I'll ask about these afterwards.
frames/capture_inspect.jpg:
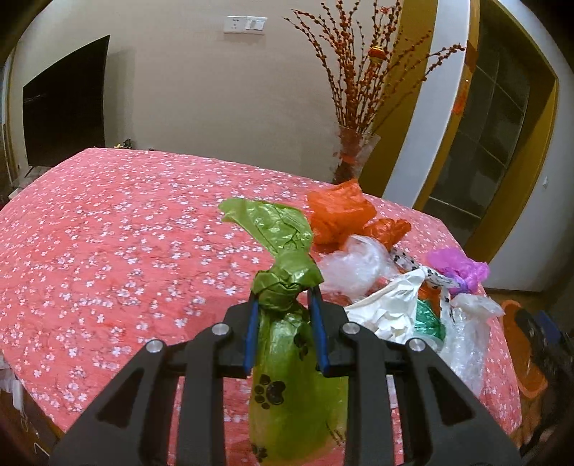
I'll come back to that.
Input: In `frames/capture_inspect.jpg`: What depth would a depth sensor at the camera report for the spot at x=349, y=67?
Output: 37.8cm.
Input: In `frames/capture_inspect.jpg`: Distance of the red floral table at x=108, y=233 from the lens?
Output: 24.6cm.
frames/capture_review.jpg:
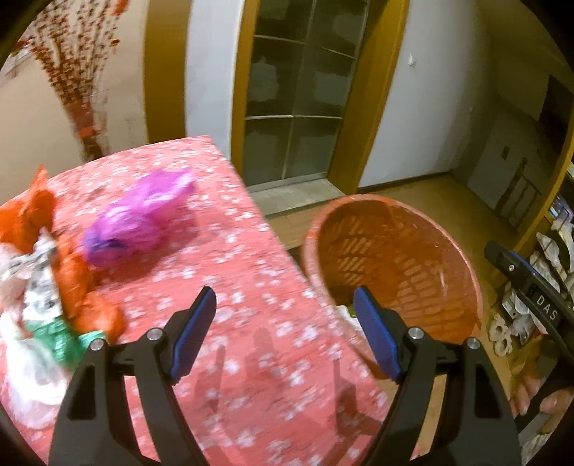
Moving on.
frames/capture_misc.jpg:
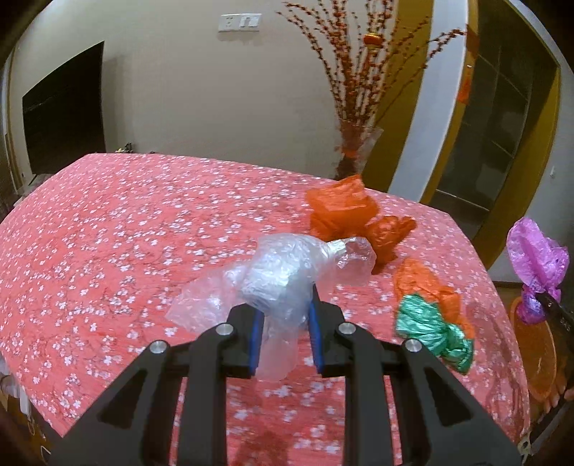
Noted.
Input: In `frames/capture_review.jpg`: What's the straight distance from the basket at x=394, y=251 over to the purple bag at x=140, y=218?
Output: 39.8cm.
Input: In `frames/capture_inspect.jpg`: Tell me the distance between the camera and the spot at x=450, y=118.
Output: 68.6cm.
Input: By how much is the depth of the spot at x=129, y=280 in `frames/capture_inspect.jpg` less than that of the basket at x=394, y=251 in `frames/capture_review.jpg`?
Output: 17.5cm.
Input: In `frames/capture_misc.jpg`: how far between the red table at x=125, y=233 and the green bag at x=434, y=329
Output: 42.3cm.
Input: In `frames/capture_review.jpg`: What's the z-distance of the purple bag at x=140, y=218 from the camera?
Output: 15.6cm.
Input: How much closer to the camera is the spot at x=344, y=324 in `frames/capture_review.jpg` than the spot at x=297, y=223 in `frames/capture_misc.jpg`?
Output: 16.0cm.
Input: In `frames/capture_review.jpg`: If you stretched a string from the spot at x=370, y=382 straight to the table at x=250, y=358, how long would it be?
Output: 9.4cm.
